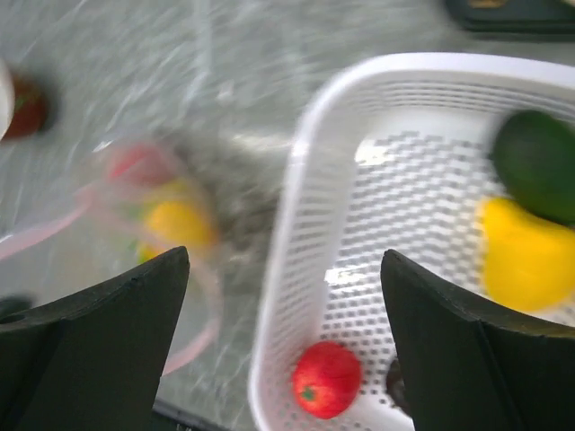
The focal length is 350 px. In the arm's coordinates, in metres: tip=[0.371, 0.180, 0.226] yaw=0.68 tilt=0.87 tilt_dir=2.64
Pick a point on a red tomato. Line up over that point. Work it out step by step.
Red tomato: at (326, 379)
Spot straight below the gripper: (381, 215)
Offset right in the image ≈ -0.033 m
Offset up in the image ≈ -0.144 m
Image right, in the arm's axes = (cos(yaw), sin(yaw)) = (cos(0.68), sin(0.68)) = (0.778, 0.629)
Image up, in the arm's axes = (-sin(yaw), cos(yaw)) = (-0.629, 0.778)
Move = offset right × image right + offset up × image up = -0.033 × (0.778, 0.629) + (-0.144) × (-0.629, 0.778) = (0.065, -0.133) m
Goal = tip + move = (0.371, 0.180) + (0.065, -0.133) = (0.436, 0.047) m
Length of the move = √(0.065² + (-0.133)²) = 0.148 m
Lined up already (within 0.02 m)? 0.148 ≥ 0.02, so no
